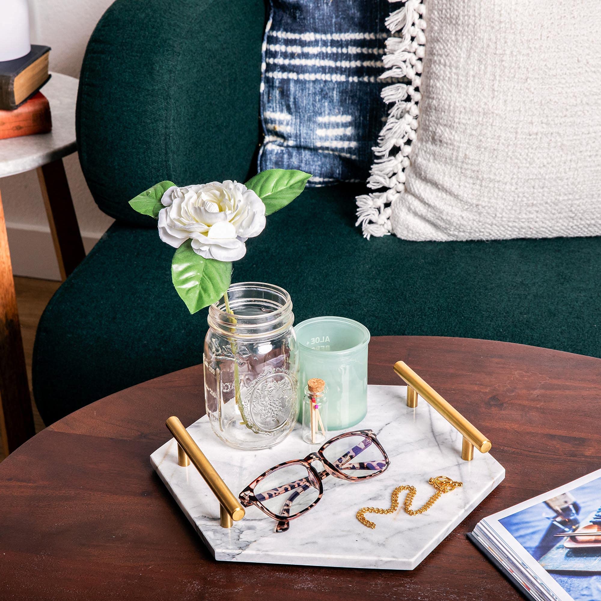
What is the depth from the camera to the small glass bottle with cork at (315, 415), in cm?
58.8
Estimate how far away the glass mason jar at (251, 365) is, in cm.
57.6
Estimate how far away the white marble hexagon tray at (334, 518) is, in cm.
53.0
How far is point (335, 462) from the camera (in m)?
0.551
